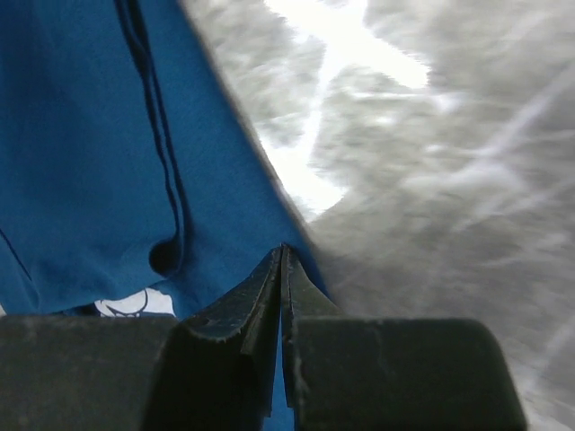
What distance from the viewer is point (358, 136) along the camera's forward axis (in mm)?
124

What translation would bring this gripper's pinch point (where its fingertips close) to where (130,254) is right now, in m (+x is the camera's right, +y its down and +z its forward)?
(-0.080, 0.003, 0.033)

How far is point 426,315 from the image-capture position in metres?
0.13

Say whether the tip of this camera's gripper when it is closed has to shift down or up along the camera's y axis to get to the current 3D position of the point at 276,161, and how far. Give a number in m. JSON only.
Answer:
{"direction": "up", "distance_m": 0.039}

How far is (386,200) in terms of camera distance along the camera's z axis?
0.13 metres

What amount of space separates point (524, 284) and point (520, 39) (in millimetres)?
76

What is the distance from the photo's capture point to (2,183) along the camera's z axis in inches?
8.50

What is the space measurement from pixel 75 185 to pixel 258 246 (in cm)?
11.3

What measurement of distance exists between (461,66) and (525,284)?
0.07 metres

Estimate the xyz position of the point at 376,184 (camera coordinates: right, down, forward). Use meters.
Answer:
(0.029, -0.011, 0.127)

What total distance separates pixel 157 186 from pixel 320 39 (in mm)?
98

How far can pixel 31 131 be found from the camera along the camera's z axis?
0.633 feet

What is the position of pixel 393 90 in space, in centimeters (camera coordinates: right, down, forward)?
(3.2, -4.1, 11.5)

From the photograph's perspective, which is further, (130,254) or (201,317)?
(130,254)

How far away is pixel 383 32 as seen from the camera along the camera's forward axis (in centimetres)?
11.1

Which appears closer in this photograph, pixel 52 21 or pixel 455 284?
pixel 455 284

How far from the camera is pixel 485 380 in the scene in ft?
0.10

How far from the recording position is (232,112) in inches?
5.53

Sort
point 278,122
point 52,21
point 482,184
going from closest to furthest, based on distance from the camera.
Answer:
1. point 482,184
2. point 278,122
3. point 52,21

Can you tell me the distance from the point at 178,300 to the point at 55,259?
9.1cm

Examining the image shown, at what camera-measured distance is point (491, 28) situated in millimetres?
100

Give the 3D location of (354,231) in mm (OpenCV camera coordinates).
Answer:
(23, 7, 136)

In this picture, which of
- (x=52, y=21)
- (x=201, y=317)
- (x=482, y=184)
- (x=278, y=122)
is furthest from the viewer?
(x=52, y=21)

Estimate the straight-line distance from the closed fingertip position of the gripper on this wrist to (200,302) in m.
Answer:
0.06

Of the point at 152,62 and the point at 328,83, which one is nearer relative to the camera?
the point at 328,83

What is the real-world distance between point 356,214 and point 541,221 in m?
0.06

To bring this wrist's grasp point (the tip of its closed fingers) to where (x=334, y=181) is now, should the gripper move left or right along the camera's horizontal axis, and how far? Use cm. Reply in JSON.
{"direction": "right", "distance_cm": 2.0}
